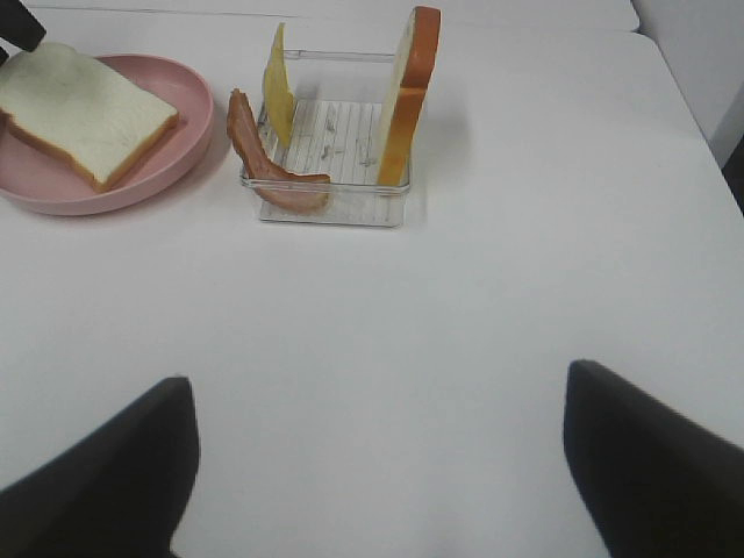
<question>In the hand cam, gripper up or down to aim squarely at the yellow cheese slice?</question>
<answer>up</answer>
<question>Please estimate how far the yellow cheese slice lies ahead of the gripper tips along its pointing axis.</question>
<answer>44.1 centimeters</answer>
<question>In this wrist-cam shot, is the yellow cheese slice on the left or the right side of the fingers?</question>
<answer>left</answer>
